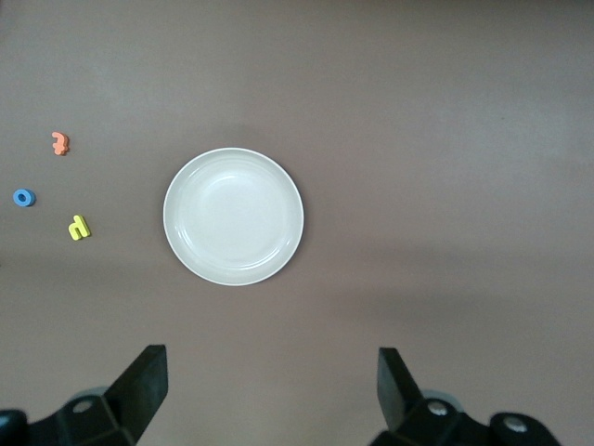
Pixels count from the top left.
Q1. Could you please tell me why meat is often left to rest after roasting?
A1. Resting lets the juices settle back through the meat, so less is lost when it is carved.

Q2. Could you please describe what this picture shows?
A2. A white plate lies on a plain greyish-brown surface with three small colourful letter-like pieces to its left, and the two dark jaws of a gripper are visible at the bottom edge.

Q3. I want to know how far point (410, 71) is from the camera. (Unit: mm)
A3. about 504 millimeters

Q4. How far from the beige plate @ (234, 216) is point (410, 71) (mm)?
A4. about 326 millimeters

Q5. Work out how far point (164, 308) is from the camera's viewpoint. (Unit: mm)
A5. about 557 millimeters

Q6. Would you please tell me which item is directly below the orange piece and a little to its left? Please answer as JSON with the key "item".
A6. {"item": "blue ring-shaped piece"}

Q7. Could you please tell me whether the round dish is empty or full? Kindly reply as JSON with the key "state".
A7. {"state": "empty"}

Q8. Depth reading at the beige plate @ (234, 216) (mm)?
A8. about 529 millimeters

